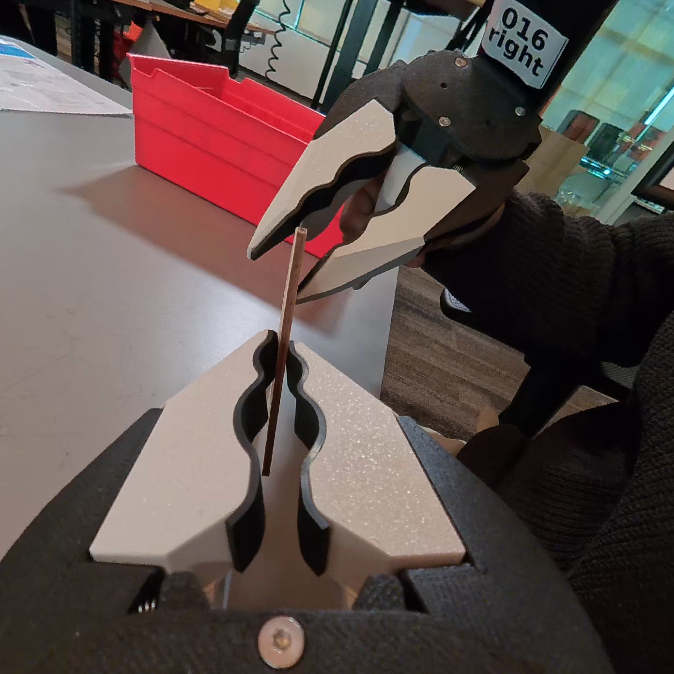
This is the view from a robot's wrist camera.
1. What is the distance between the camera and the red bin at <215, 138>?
Around 416 mm.
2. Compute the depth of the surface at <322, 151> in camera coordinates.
Around 193 mm.
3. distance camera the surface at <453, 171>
Around 204 mm.
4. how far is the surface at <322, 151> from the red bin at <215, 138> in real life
Around 280 mm.
